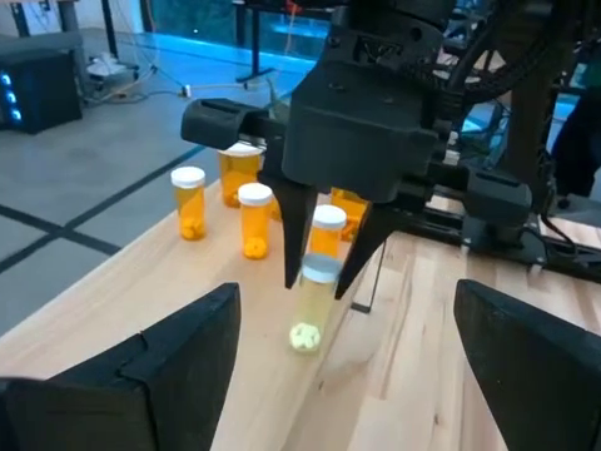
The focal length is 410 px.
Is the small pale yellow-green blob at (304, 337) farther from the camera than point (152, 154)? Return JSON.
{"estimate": false}
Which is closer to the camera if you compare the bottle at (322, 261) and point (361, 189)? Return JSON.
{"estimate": "point (361, 189)"}
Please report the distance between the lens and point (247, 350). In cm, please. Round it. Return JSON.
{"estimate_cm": 27}
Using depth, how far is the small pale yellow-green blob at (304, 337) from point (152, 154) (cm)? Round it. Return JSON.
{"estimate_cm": 278}
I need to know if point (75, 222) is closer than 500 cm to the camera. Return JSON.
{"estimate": true}
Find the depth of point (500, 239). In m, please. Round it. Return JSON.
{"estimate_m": 0.63}
